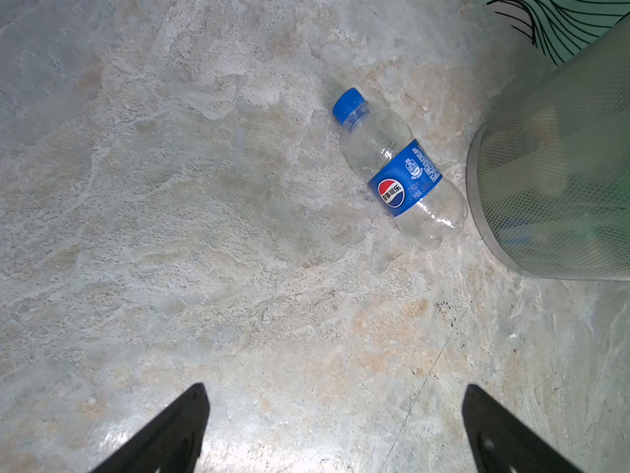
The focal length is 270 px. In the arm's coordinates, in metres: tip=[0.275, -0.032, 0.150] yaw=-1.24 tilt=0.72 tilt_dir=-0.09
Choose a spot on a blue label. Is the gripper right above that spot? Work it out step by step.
Blue label: at (410, 176)
Going straight down, the gripper lands at: (275, 336)
Offset right in the image: about 0.102 m
Offset up in the image: about 0.126 m
Image right, in the arm's axes = (cos(yaw), sin(yaw)) = (cos(-1.24), sin(-1.24)) = (0.325, -0.946)
Image up, in the arm's axes = (-sin(yaw), cos(yaw)) = (0.946, 0.325)
Move = offset right * image right + offset up * image up = 0.102 * (0.325, -0.946) + 0.126 * (0.946, 0.325) = (0.152, -0.056) m
Goal = tip + move = (0.275, -0.032) + (0.152, -0.056) = (0.427, -0.088) m
Length of the move = sqrt(0.152^2 + (-0.056)^2) = 0.162 m
Lined up (within 0.02 m)? 0.162 >= 0.02, so no
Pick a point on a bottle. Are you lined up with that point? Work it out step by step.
Bottle: at (386, 156)
Going straight down, the gripper lands at: (275, 336)
Offset right in the image: about 0.082 m
Offset up in the image: about 0.142 m
Image right, in the arm's axes = (cos(yaw), sin(yaw)) = (cos(-1.24), sin(-1.24)) = (0.325, -0.946)
Image up, in the arm's axes = (-sin(yaw), cos(yaw)) = (0.946, 0.325)
Move = offset right * image right + offset up * image up = 0.082 * (0.325, -0.946) + 0.142 * (0.946, 0.325) = (0.161, -0.031) m
Goal = tip + move = (0.275, -0.032) + (0.161, -0.031) = (0.436, -0.063) m
Length of the move = sqrt(0.161^2 + (-0.031)^2) = 0.164 m
Lined up (within 0.02 m)? 0.164 >= 0.02, so no
